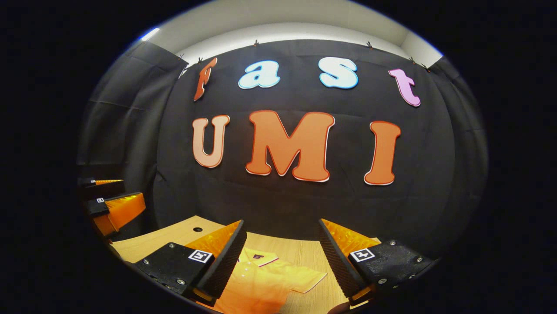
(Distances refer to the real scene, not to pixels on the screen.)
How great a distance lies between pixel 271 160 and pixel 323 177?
0.721 ft

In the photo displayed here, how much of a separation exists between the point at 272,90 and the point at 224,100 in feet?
0.814

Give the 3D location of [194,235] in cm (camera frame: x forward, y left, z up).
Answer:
(48.8, 40.5, -40.4)

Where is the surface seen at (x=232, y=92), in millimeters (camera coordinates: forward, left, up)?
(588, 231, 382)

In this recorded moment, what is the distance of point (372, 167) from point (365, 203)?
0.183 m

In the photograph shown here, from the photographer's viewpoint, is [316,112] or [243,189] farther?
[243,189]

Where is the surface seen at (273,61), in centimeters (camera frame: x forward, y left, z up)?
(53.3, 3.2, 56.2)

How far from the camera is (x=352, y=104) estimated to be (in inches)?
18.79

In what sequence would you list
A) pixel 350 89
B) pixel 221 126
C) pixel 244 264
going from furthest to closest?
pixel 221 126 → pixel 350 89 → pixel 244 264

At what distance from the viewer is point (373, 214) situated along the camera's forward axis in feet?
1.636

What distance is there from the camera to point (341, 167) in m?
0.509

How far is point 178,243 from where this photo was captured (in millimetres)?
376

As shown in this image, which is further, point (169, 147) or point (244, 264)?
point (169, 147)

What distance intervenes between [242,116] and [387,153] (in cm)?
65.4

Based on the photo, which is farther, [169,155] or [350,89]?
[169,155]

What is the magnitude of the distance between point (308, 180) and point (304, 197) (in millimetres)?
86

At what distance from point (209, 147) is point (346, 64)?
82.7 centimetres

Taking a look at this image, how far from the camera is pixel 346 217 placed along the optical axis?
0.530 m

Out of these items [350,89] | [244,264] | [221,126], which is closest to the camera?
[244,264]

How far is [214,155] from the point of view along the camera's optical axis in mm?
630

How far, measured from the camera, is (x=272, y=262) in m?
0.393

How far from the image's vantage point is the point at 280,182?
572 mm

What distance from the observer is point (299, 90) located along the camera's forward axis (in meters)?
0.520
